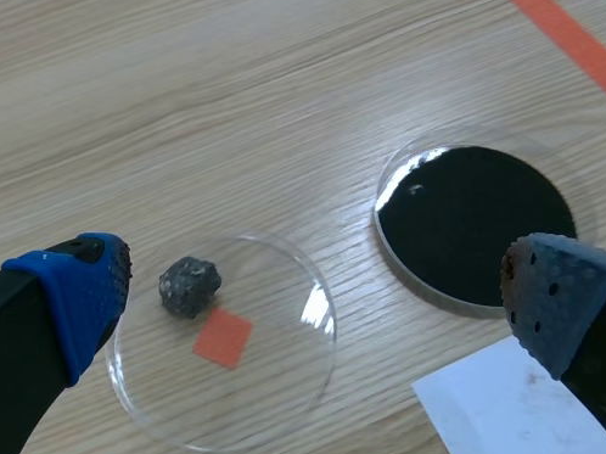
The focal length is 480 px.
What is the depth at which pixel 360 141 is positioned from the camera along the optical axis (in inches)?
9.30

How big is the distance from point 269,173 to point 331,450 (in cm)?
12.5

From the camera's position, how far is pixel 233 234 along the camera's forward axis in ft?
0.697

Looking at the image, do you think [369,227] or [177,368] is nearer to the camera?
[177,368]

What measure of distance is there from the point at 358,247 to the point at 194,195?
80 millimetres

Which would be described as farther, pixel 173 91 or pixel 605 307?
pixel 173 91

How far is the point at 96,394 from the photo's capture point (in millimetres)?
178

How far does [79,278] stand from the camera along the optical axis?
0.294 ft

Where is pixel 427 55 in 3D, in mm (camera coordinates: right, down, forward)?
(66, -91, 264)

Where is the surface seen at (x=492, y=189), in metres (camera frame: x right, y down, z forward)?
(0.083, -0.016, 0.216)

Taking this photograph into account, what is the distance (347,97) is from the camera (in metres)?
0.251

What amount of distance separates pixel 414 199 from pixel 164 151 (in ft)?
0.401

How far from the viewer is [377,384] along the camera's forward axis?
0.586 feet

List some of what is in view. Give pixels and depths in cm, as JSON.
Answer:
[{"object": "small grey mineral", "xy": [188, 285], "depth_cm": 18.0}]

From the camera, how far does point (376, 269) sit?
7.95 inches

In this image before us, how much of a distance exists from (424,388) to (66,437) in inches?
5.34

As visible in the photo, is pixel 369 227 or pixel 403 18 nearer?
pixel 369 227

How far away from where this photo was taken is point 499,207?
8.32 inches
